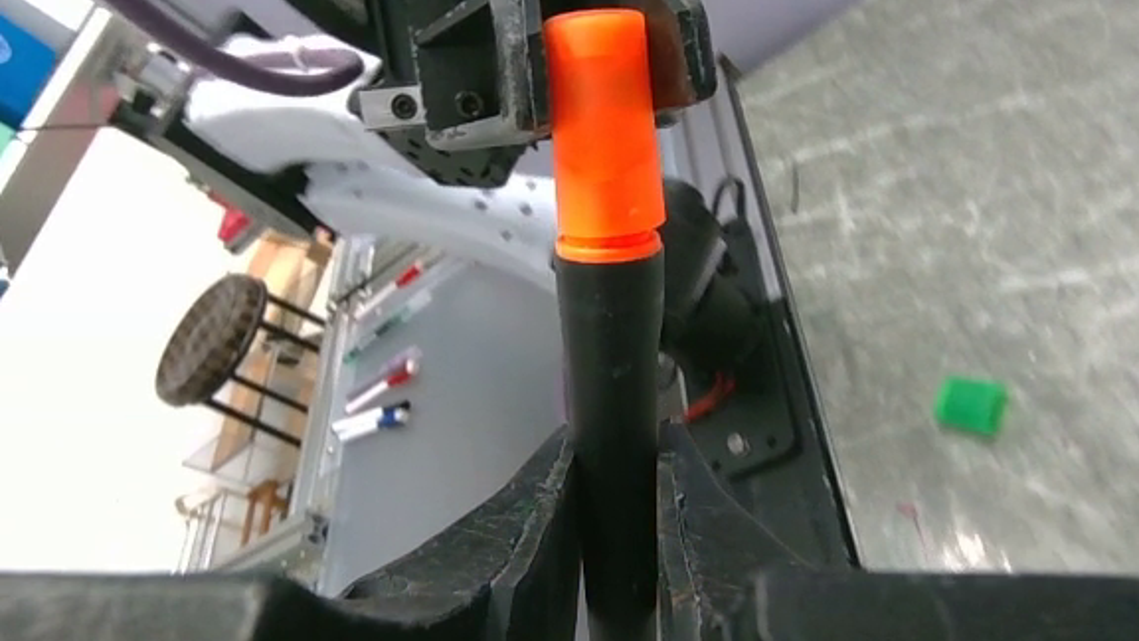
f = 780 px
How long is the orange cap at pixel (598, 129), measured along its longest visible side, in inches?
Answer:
Approximately 1.3 in.
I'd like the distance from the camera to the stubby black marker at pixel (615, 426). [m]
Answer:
Approximately 0.120 m.
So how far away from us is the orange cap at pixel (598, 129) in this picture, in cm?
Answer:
The depth is 10.6 cm.
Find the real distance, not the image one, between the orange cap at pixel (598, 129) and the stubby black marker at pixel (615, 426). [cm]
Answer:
Roughly 4.4 cm.
